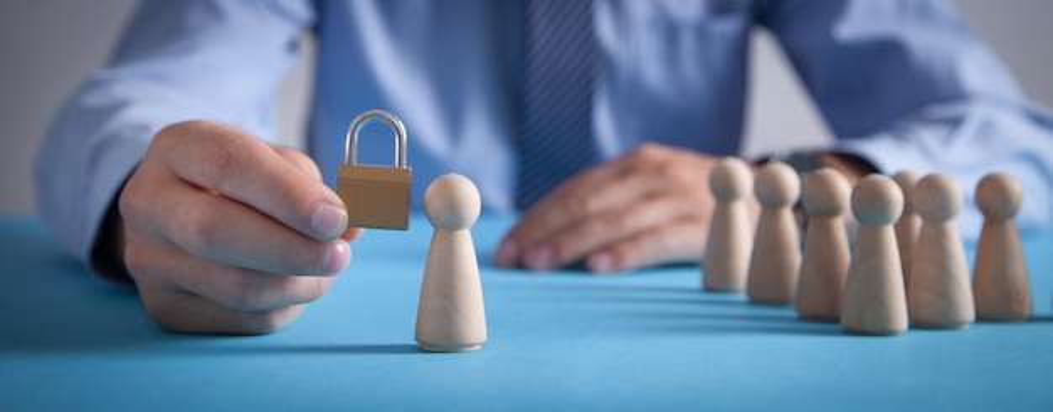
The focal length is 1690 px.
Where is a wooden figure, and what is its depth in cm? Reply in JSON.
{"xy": [451, 269], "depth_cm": 69.4}
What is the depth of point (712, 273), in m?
0.889
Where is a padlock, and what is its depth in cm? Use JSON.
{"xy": [375, 182], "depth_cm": 67.4}
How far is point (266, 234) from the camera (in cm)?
67.2
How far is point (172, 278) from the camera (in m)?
0.726
